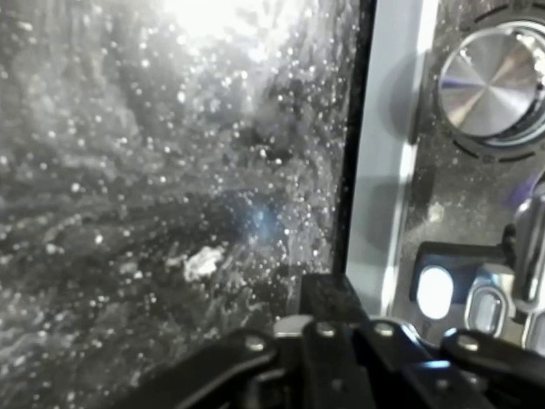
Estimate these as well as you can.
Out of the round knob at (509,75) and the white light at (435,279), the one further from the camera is the white light.
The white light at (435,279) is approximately 1 centimetre in width.
